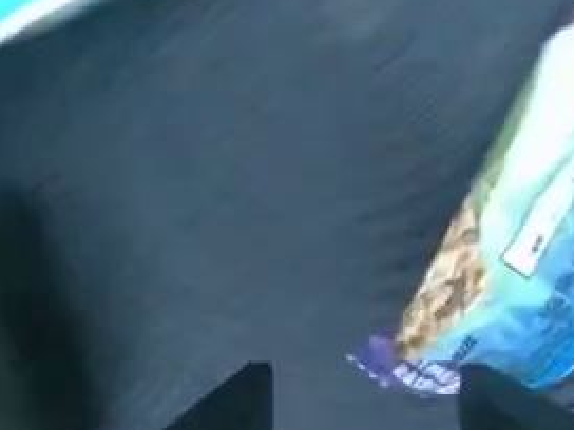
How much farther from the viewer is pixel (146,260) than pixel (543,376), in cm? I'd say 3.8 centimeters.
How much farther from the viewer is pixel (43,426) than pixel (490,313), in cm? I'd say 3.0 centimeters.
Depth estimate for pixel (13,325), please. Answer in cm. I'd say 13.2 centimeters.
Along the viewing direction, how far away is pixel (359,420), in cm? The depth is 14.0 centimeters.
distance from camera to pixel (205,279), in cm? About 14.1 centimeters.
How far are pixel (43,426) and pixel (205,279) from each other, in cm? That's roughly 4.4 centimeters.
